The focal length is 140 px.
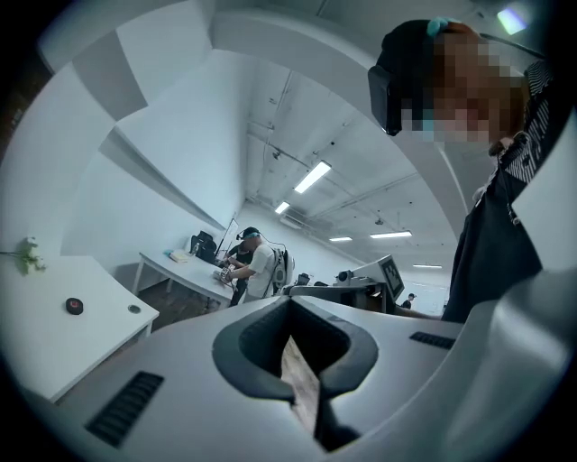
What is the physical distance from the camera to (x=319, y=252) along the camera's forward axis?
503.5 centimetres

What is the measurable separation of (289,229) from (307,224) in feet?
2.23

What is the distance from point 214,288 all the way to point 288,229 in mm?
4003

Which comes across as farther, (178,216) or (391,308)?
(178,216)

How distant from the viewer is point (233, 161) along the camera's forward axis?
2.01 meters

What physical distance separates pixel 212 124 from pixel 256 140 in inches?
47.05

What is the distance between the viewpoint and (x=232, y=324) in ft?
0.20

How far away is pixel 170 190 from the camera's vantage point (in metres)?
1.05

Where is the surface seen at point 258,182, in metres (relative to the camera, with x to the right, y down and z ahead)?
(-0.840, -1.283, 3.482)

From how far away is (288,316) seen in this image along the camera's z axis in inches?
3.80

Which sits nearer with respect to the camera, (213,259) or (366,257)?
(213,259)

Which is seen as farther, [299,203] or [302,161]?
[299,203]

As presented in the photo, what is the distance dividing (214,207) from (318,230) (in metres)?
3.74

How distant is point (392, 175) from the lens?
1868mm

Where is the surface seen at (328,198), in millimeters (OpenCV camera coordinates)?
(971, -823, 3311)

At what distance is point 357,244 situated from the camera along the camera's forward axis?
5.09 m

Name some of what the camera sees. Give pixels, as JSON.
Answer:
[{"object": "white counter", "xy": [54, 362]}]

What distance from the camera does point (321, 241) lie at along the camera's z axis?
512.1cm
